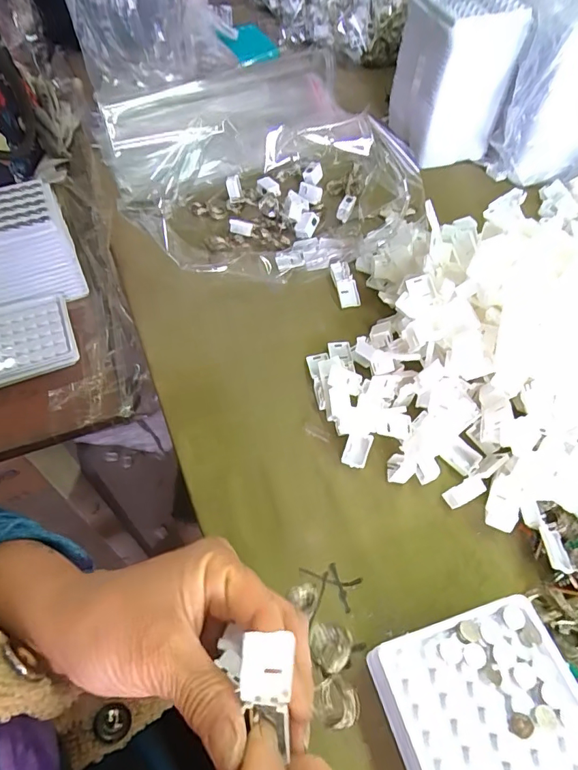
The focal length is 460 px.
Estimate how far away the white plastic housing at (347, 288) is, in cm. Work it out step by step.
Edges: (338, 261), (352, 308)
True size ≈ 4.9 cm
Apparent size = √((352 - 338)² + (308 - 261)²) = 49 px
Distance = focal length × true size / apparent size = 460 × 4.9 / 49 = 46.0 cm
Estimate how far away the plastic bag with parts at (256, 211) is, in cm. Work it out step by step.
Edges: (175, 262), (405, 148)
True size ≈ 26.5 cm
Apparent size = √((405 - 175)² + (262 - 148)²) = 257 px
Distance = focal length × true size / apparent size = 460 × 26.5 / 257 = 47.4 cm
